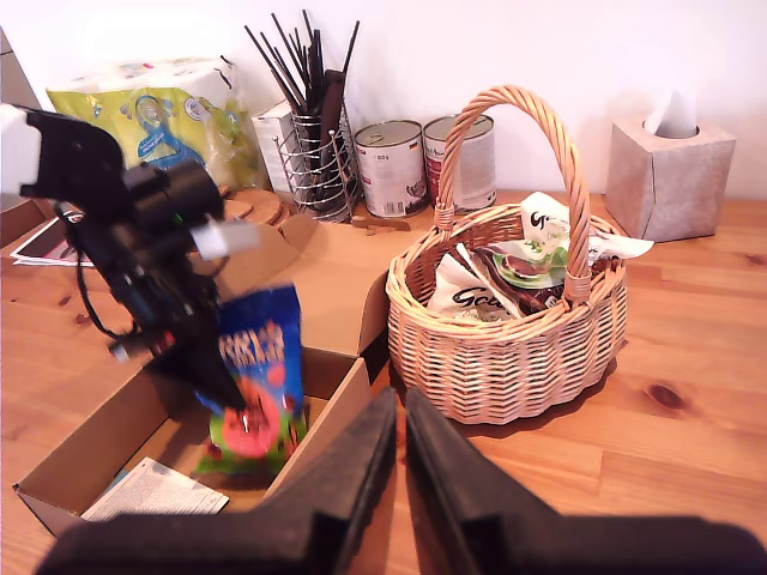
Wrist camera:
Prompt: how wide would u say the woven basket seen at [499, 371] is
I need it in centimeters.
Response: 19.2 centimeters

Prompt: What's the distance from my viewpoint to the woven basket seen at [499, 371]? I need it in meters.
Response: 0.428 meters

